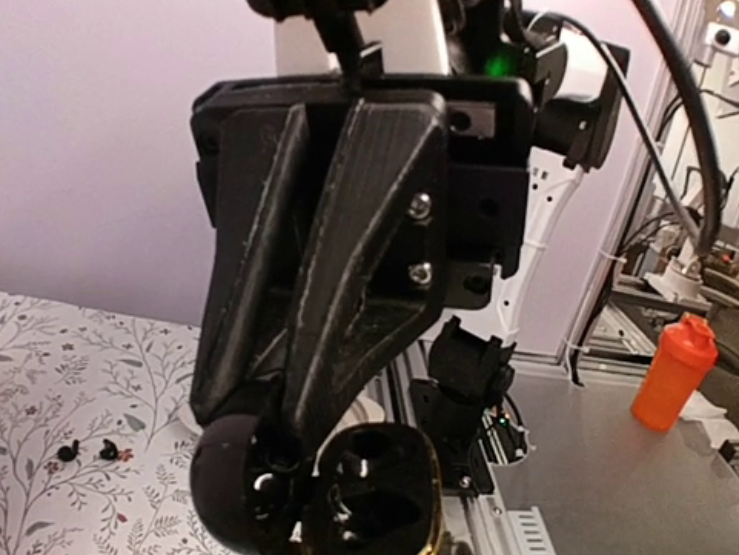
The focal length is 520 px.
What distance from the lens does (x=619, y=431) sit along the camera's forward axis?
663 millimetres

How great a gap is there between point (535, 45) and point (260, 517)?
0.765 ft

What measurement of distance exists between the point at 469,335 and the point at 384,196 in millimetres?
422

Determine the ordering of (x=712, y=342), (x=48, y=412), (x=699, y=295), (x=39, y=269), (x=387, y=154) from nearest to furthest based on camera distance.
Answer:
(x=387, y=154)
(x=48, y=412)
(x=712, y=342)
(x=39, y=269)
(x=699, y=295)

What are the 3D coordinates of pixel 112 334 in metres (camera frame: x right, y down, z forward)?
(-0.338, 0.072, 0.631)

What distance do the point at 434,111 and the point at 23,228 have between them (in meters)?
0.77

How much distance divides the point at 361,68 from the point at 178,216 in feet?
2.00

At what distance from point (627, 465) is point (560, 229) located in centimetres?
34.2

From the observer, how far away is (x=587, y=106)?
0.43m

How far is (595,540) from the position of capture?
0.47 meters

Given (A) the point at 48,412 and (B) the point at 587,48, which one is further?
(A) the point at 48,412

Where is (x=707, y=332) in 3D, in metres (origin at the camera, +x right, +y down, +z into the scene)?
(0.472, 0.073, 0.624)

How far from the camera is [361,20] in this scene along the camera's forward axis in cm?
13.3

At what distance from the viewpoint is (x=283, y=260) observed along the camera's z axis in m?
0.11

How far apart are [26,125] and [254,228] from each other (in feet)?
2.34

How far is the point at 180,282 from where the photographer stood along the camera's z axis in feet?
2.37

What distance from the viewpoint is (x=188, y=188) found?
0.67 metres

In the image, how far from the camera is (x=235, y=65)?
1.994 ft

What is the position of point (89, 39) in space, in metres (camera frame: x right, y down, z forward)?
(-0.366, -0.316, 0.575)

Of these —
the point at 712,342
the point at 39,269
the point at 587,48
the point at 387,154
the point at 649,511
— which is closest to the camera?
the point at 387,154

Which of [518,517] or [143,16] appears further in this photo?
[143,16]

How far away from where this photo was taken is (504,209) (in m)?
0.15

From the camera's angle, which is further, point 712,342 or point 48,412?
point 712,342
